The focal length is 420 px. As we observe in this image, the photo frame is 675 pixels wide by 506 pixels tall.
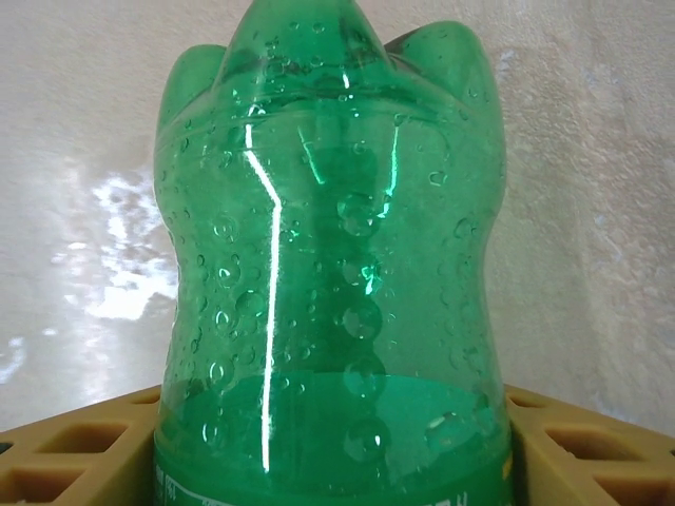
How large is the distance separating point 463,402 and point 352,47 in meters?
0.061

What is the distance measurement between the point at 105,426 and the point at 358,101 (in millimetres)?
70

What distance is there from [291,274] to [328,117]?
0.084 ft

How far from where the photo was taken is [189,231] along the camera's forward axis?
0.072 metres

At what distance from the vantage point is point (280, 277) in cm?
6.4

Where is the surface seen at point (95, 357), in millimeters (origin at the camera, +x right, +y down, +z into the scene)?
(-70, 32, 121)

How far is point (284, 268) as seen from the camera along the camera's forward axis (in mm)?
64

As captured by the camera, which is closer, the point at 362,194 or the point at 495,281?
the point at 362,194

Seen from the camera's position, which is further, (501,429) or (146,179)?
(146,179)

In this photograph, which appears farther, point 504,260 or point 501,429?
point 504,260

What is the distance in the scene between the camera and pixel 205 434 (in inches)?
2.38

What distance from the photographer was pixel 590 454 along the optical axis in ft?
0.231

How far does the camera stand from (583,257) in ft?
0.388

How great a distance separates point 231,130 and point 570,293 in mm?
102

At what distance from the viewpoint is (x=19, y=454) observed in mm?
61

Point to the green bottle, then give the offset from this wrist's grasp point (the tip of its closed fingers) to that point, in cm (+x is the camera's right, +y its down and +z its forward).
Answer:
(332, 263), offset (-0.1, -3.2, -2.9)

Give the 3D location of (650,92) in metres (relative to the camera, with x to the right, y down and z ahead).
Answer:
(0.093, -0.047, 0.121)

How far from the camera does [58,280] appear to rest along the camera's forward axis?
12.3 cm
